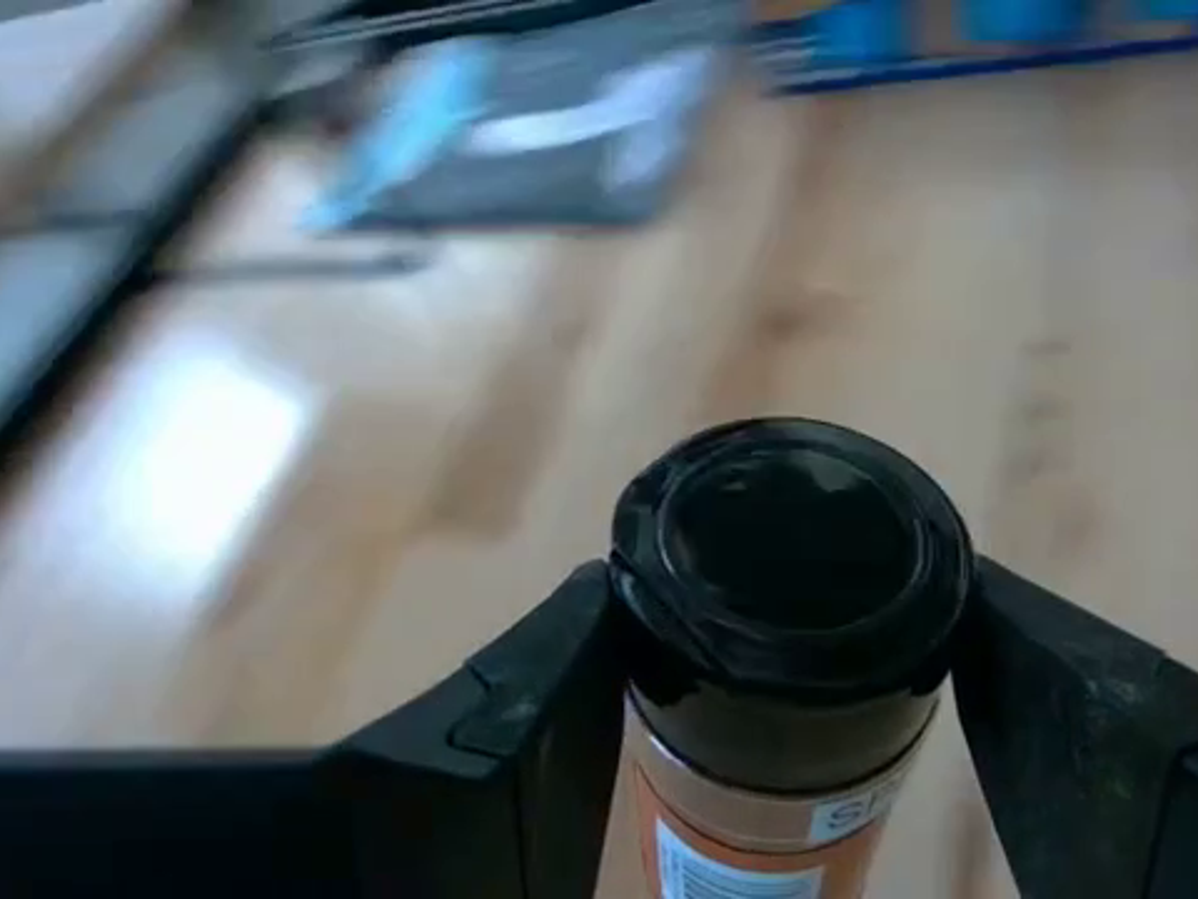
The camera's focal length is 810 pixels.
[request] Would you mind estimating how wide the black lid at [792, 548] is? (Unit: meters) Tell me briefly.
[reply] Approximately 0.040 meters.
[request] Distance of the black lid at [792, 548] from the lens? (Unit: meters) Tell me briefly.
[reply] About 0.094 meters.
